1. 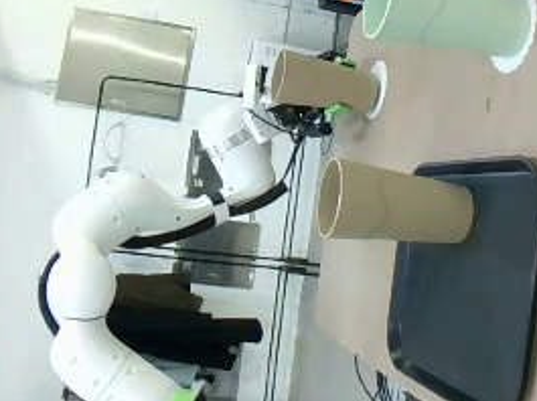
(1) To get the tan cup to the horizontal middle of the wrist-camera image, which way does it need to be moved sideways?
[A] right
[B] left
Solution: B
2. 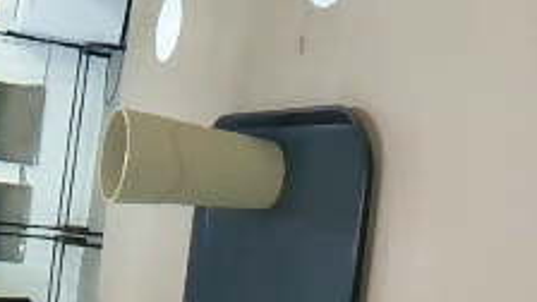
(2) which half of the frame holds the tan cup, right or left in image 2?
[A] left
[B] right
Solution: A
